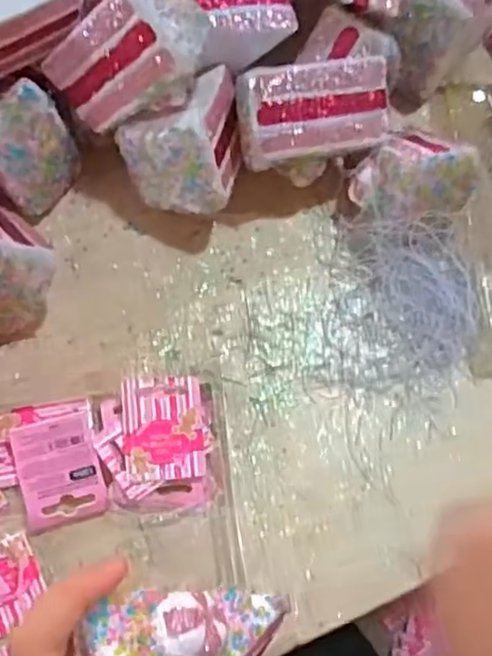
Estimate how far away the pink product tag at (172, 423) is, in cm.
37.2
